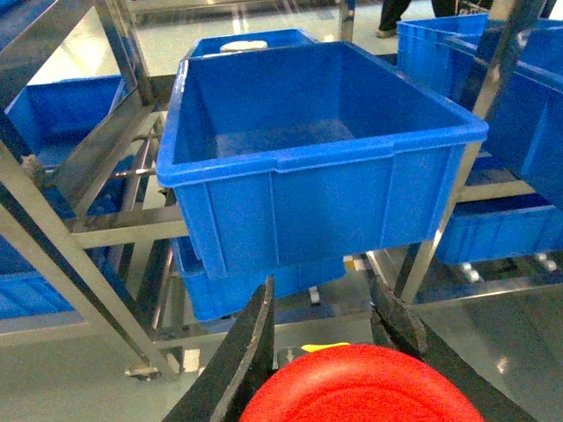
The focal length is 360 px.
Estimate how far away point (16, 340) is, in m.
0.769
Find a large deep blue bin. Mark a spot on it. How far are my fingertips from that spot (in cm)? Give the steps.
Where the fingertips would meet: pixel (320, 300), depth: about 10.0 cm
Large deep blue bin: pixel (303, 154), depth: about 34.4 cm
Ahead = object depth - fingertip depth = 34.4 - 10.0 = 24.4 cm
Right of the fingertips: about 0.5 cm
Down from the fingertips: about -8.5 cm
Distance = sqrt(ahead^2 + right^2 + down^2) = sqrt(24.4^2 + 0.5^2 + (-8.5)^2) = 25.8 cm
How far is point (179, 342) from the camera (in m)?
0.870
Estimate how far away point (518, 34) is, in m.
0.436
